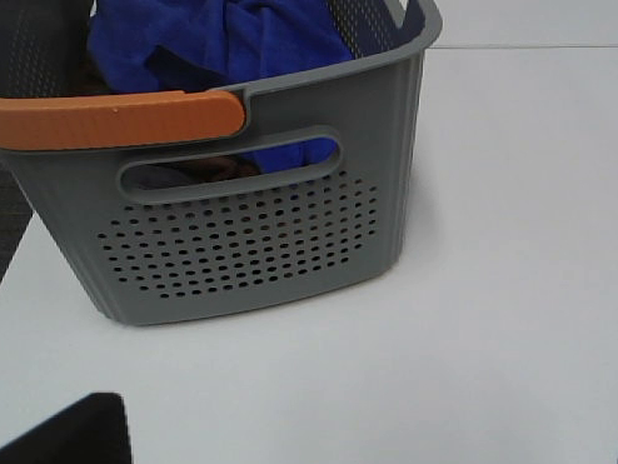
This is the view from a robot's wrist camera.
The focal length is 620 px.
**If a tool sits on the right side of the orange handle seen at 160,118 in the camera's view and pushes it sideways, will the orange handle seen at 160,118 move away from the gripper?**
yes

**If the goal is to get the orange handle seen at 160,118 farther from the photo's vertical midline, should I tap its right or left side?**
right

